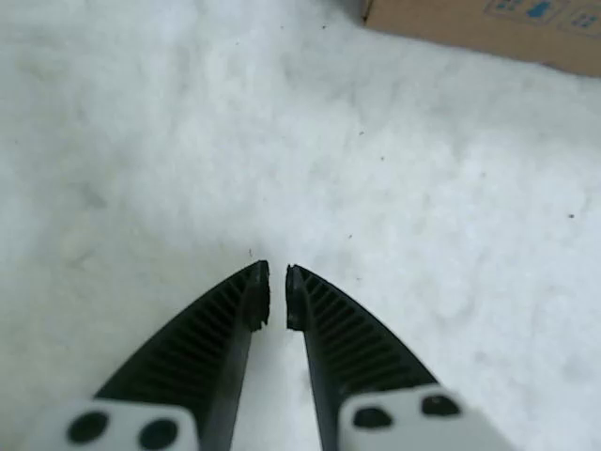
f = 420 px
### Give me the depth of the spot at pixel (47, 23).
The spot at pixel (47, 23) sits 15.8 cm from the camera.

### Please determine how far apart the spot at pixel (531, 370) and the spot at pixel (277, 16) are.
From the spot at pixel (531, 370) to the spot at pixel (277, 16) it is 16.4 cm.

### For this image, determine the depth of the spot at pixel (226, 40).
The z-distance from the camera to the spot at pixel (226, 40) is 16.2 cm.

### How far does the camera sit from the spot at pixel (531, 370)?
The spot at pixel (531, 370) has a depth from the camera of 15.7 cm.

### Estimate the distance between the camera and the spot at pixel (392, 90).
In this image, the depth of the spot at pixel (392, 90) is roughly 16.3 cm.

